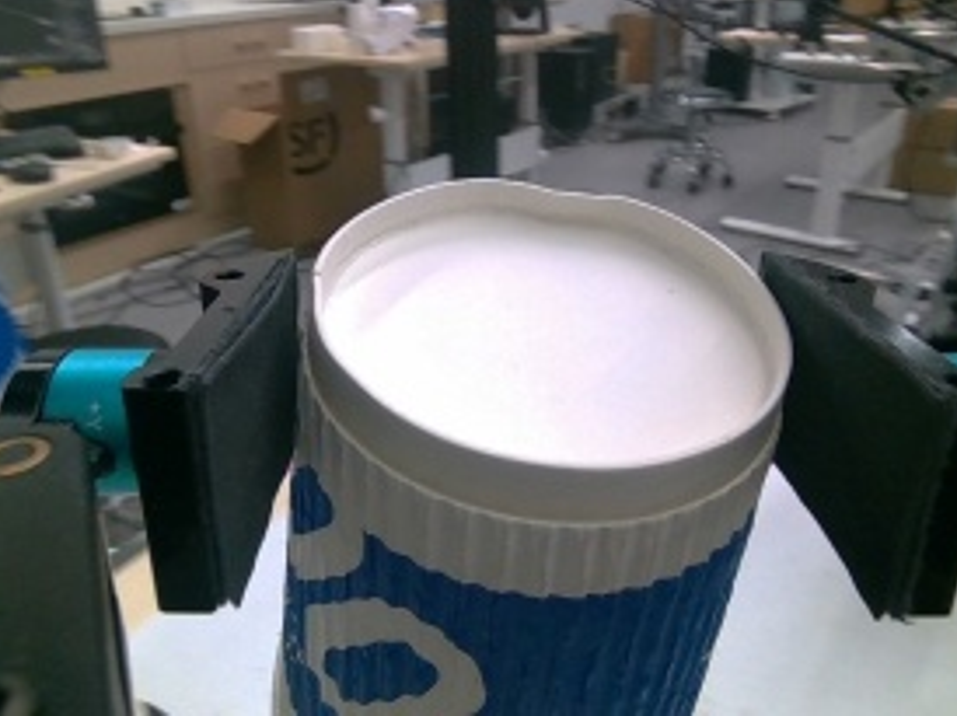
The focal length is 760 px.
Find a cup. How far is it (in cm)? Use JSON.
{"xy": [546, 354], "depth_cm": 9.1}
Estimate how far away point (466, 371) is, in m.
0.088
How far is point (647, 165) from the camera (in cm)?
377.9
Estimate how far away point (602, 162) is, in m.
3.901
